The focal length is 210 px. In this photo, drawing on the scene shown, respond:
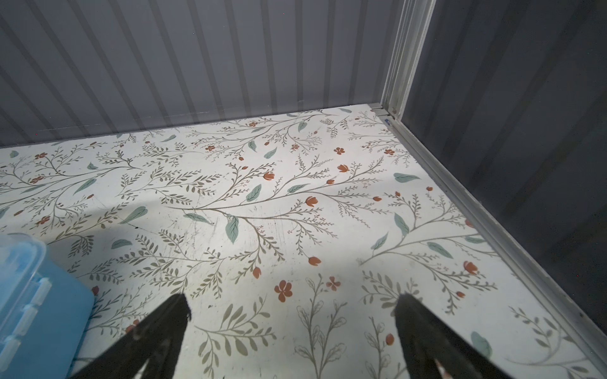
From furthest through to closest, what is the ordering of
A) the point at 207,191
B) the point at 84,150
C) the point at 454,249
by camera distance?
the point at 84,150, the point at 207,191, the point at 454,249

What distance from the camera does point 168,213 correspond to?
26.4 cm

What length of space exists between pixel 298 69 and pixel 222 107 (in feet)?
0.572

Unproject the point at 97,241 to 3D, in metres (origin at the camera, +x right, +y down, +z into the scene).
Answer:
(-0.223, 0.060, 0.242)

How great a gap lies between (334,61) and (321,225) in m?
0.326

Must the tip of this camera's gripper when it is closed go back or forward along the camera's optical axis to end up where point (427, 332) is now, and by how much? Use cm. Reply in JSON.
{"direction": "back", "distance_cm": 2.2}

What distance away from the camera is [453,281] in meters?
0.191

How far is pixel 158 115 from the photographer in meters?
0.441

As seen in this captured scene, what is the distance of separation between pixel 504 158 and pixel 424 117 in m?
0.157

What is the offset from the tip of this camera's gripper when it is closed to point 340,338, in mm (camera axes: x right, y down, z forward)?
(39, 62, 72)

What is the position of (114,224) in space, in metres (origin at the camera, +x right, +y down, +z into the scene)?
(-0.215, 0.045, 0.257)

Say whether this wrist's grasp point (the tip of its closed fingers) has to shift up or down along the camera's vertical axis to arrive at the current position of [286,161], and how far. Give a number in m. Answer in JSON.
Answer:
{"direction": "up", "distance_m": 0.084}

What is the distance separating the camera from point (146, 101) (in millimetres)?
421

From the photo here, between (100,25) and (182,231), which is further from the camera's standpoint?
(100,25)

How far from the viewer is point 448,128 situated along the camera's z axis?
13.57 inches

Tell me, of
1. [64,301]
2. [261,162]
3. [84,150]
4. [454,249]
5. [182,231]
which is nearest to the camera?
[64,301]

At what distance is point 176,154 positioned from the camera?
0.352 m

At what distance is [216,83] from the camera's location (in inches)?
16.41

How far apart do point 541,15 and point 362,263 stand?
297 mm

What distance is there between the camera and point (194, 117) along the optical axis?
453mm

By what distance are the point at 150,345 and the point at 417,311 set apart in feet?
0.308

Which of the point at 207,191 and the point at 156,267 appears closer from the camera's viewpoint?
the point at 156,267

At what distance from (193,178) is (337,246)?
0.221 m

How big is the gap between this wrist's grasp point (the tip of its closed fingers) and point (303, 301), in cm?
10.3

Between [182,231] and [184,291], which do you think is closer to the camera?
[184,291]

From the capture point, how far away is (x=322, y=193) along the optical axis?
27.4cm

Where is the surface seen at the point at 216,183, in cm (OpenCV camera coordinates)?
(-10.7, -0.2, 29.9)
